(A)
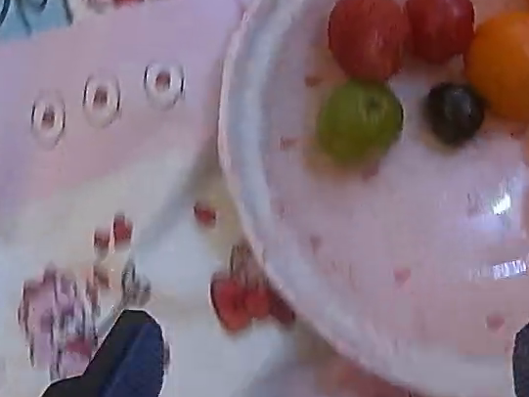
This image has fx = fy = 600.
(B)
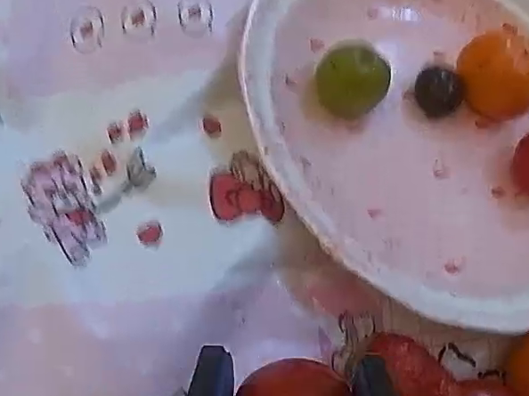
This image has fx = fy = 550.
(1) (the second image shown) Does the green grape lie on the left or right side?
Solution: Right
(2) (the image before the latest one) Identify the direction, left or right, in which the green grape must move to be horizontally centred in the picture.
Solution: Left
